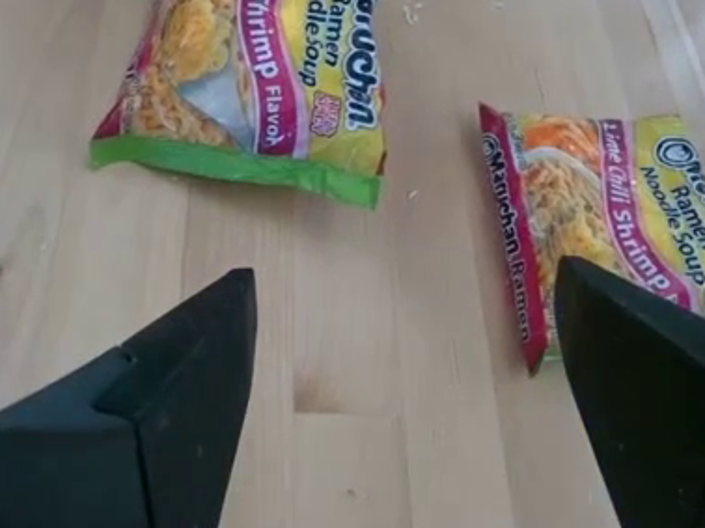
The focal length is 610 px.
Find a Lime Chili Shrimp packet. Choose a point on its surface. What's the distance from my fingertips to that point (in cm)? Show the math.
Where the fingertips would meet: pixel (397, 302), depth ≈ 10.9 cm
Lime Chili Shrimp packet: pixel (248, 105), depth ≈ 23.8 cm
Forward = object depth - fingertip depth = 23.8 - 10.9 = 12.9 cm
Right of the fingertips ≈ -4.6 cm
Down from the fingertips ≈ -5.5 cm
Straight-line distance = √(forward² + right² + down²) = √(12.9² + (-4.6)² + (-5.5)²) = 14.8 cm
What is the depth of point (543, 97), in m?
0.371
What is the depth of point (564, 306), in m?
0.104
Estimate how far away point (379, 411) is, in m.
0.237
